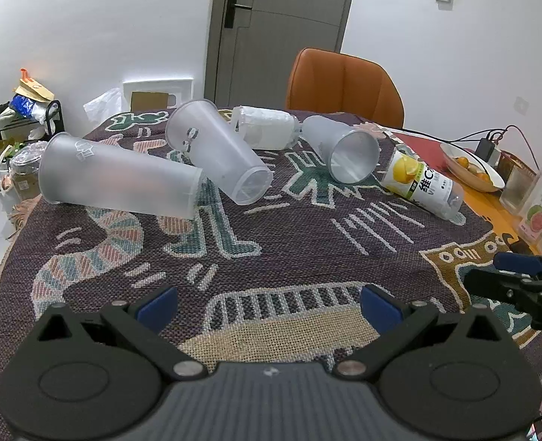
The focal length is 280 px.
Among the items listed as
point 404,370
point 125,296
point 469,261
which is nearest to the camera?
point 404,370

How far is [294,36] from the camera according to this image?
146.9 cm

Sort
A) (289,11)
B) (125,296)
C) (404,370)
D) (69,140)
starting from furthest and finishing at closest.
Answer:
(289,11) → (69,140) → (125,296) → (404,370)

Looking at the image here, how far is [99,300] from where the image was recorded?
0.639ft

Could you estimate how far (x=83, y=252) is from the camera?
0.757ft

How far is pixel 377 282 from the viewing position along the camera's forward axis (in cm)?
26.1

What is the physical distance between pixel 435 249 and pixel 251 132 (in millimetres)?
303

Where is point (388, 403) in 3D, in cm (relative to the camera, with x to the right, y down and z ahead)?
(2.4, 3.7, 4.4)

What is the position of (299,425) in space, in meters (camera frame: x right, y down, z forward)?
(0.005, 0.038, 0.042)

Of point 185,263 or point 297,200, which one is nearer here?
point 185,263

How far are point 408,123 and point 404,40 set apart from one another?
44.0 centimetres

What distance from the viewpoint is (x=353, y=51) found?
1468 mm

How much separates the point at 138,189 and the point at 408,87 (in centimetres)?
131.3

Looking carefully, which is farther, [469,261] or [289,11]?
[289,11]

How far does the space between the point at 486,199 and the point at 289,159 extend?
46.3cm

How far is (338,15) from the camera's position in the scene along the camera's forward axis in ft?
4.653

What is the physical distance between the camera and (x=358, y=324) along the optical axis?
223 mm

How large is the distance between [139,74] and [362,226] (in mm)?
1646

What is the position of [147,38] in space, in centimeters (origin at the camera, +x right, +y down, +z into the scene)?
(-71.5, -105.7, 125.1)

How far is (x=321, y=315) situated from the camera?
8.88 inches

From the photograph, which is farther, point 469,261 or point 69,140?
point 469,261

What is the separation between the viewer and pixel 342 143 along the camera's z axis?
360 millimetres

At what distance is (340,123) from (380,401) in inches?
16.13
